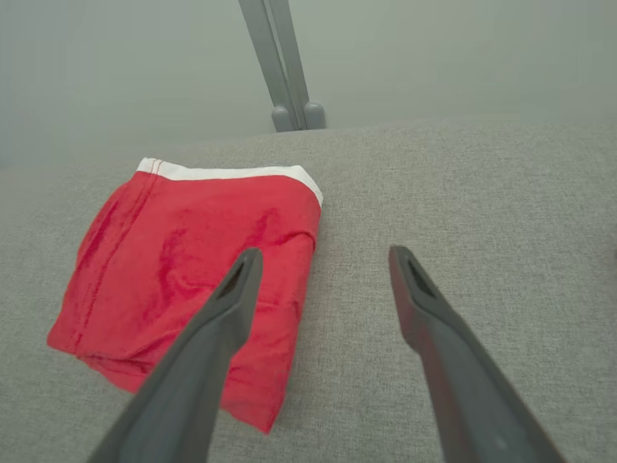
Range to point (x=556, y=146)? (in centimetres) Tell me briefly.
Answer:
From where the picture was taken, point (x=556, y=146) is about 27.3 cm away.
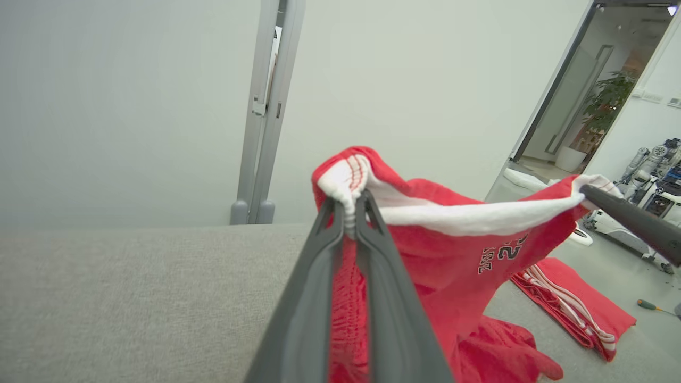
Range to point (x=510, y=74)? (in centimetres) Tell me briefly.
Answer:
From where the picture was taken, point (x=510, y=74) is about 85.9 cm away.
